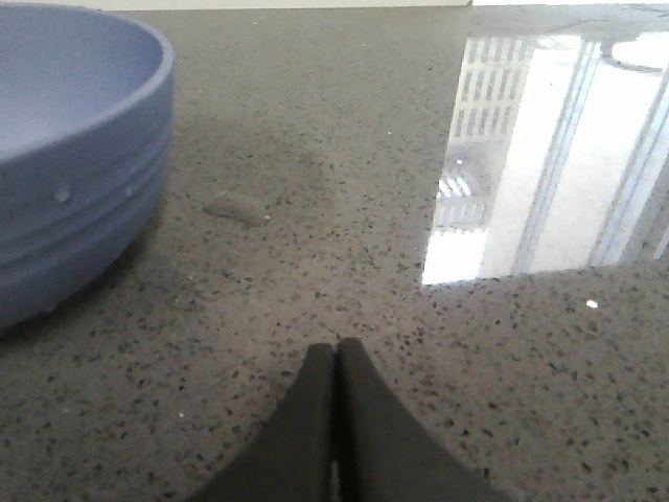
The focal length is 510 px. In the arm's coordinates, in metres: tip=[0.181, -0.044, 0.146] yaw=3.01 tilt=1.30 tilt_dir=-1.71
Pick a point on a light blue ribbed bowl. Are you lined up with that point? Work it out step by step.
Light blue ribbed bowl: at (74, 156)
Spot straight below the gripper: (341, 456)
Offset right in the picture ≈ -0.065 m
Offset up in the picture ≈ 0.041 m
Picture right, in the arm's axes = (cos(yaw), sin(yaw)) = (cos(3.01), sin(3.01)) = (-0.991, 0.131)
Picture up, in the arm's axes = (-sin(yaw), cos(yaw)) = (-0.131, -0.991)
Move = offset right · picture right + offset up · picture up = -0.065 · (-0.991, 0.131) + 0.041 · (-0.131, -0.991) = (0.059, -0.049) m
Goal = tip + move = (0.181, -0.044) + (0.059, -0.049) = (0.240, -0.093) m
Length of the move = √(0.059² + (-0.049)²) = 0.077 m
Lined up (within 0.02 m)? 0.077 ≥ 0.02, so no
